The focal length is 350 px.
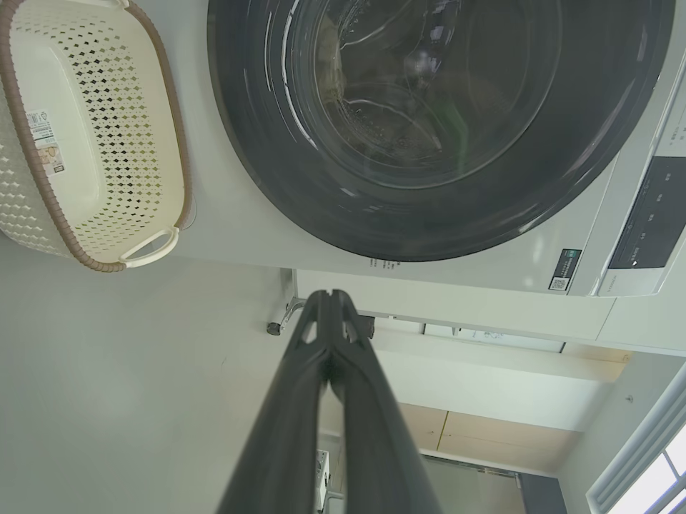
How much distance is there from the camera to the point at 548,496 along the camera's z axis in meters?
4.72

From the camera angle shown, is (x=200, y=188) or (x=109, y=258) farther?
(x=200, y=188)

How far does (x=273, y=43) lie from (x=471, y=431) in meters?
5.26

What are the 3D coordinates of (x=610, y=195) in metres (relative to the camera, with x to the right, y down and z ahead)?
(0.321, -0.073, 0.422)

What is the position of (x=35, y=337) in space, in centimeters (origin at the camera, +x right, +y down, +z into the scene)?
(-40.8, 10.7, 43.2)

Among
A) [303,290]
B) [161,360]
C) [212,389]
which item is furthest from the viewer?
[303,290]

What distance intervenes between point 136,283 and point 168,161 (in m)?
0.25

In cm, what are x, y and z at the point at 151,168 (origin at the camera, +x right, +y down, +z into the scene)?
(-28.9, -13.4, 50.3)

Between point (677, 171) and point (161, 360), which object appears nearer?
point (677, 171)

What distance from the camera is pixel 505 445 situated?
15.328ft

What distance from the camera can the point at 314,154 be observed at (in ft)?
1.52

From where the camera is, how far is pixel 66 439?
492 millimetres

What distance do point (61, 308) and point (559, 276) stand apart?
27.45 inches

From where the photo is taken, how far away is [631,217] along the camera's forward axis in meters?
0.43

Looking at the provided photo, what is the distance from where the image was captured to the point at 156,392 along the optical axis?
0.70 metres

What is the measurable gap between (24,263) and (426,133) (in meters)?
0.54

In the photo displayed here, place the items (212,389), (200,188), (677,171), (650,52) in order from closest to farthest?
(650,52) < (677,171) < (200,188) < (212,389)

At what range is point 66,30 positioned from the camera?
0.39 m

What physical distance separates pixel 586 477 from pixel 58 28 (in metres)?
5.80

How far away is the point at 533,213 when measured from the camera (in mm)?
420

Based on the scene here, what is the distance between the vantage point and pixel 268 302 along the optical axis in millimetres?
1343

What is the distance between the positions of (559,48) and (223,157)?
1.435 ft

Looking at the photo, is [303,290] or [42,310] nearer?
[42,310]
